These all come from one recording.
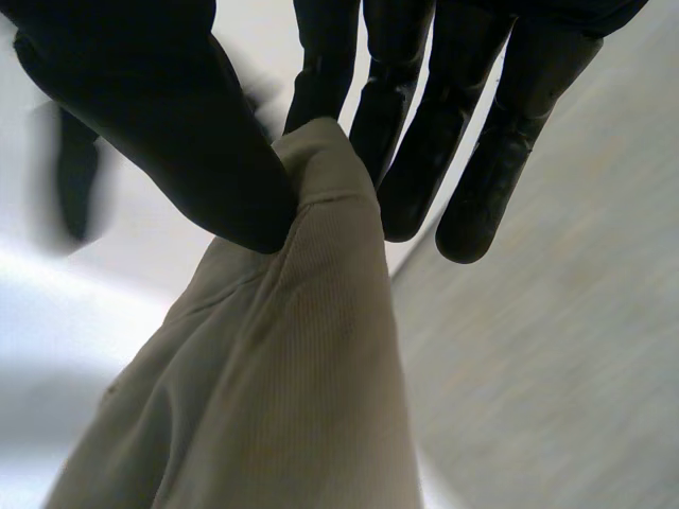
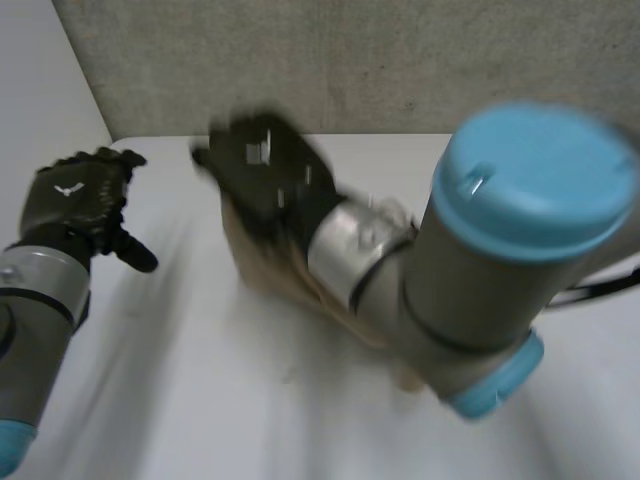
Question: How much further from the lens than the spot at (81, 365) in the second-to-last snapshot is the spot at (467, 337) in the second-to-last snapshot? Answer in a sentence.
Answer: It's 0.335 meters farther away.

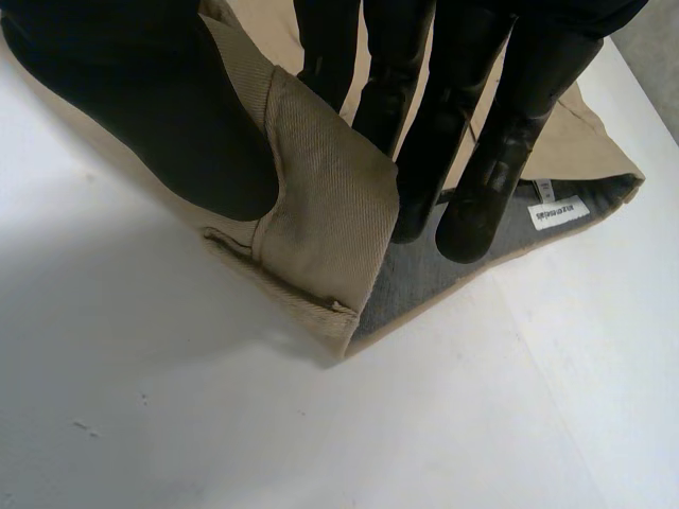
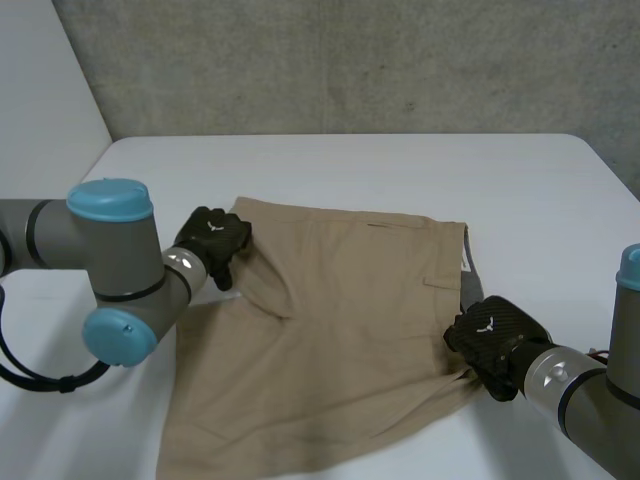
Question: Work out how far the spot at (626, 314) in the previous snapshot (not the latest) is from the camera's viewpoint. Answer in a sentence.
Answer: It's about 0.301 meters away.

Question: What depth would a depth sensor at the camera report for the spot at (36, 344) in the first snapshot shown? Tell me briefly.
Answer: Roughly 0.385 meters from the viewpoint.

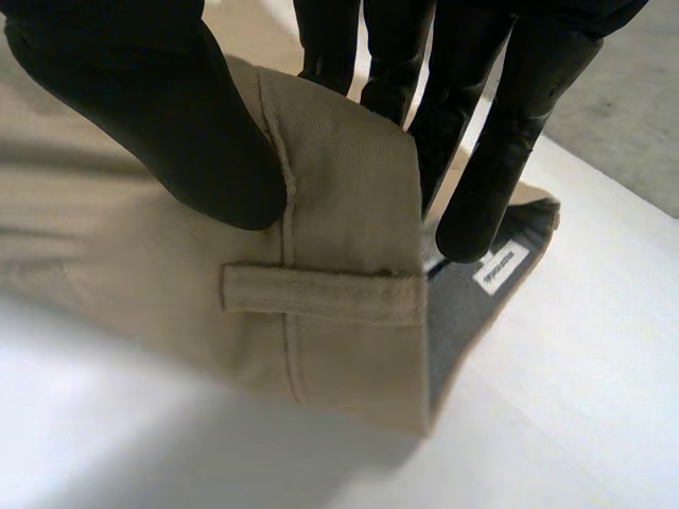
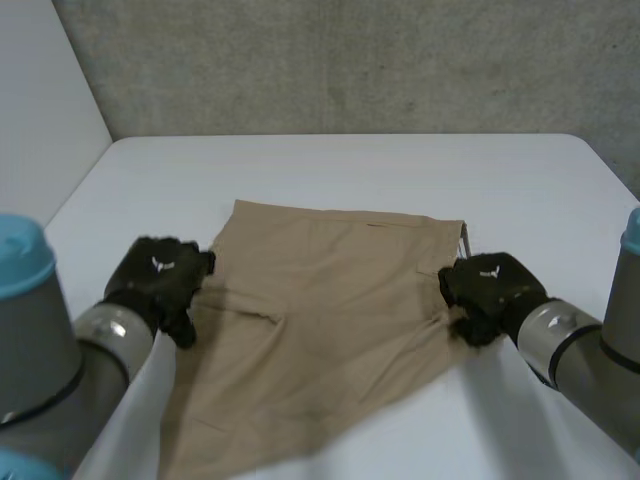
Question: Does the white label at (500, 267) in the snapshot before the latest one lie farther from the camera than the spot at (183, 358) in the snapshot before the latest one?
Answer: Yes.

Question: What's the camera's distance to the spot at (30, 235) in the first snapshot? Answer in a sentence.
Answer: It's about 0.388 meters away.

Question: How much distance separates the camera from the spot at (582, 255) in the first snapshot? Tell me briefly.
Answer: Maybe 0.664 meters.

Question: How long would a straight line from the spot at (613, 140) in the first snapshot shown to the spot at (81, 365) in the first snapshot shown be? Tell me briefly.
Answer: approx 0.835 meters

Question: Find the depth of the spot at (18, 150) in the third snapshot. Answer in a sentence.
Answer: Its depth is about 0.129 meters.

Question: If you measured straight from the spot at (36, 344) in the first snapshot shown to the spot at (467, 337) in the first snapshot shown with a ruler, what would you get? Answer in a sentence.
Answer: I get 0.627 meters.

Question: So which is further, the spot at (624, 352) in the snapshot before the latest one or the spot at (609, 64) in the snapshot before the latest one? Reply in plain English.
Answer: the spot at (609, 64) in the snapshot before the latest one

